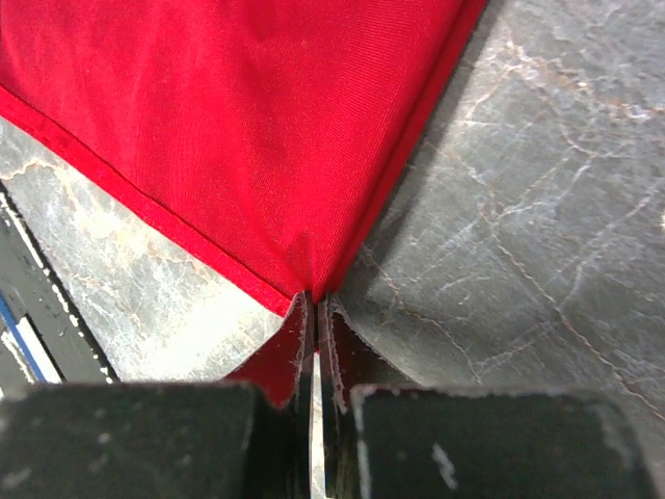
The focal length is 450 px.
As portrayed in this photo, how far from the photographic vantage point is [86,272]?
22.5 centimetres

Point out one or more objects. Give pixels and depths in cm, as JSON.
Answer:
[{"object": "cloth", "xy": [229, 125], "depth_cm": 15.7}]

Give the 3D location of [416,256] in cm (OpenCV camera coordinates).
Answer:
(2.5, 0.2, 13.5)

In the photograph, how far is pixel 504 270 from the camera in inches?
4.85

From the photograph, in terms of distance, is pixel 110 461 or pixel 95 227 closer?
pixel 110 461

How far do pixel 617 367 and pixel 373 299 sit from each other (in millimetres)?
68

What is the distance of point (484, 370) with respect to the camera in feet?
0.43

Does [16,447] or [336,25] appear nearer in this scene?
[16,447]

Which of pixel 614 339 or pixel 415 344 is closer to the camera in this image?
pixel 614 339

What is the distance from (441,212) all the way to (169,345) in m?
0.14

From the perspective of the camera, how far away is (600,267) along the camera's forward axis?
0.366 feet

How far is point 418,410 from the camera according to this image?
33mm

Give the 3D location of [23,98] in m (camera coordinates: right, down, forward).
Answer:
(-0.155, -0.076, 0.221)

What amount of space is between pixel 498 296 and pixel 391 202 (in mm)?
41

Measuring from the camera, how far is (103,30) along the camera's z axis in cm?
18.2

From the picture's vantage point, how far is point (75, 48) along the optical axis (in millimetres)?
193

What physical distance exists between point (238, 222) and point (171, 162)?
0.130 ft

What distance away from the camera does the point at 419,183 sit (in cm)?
13.1
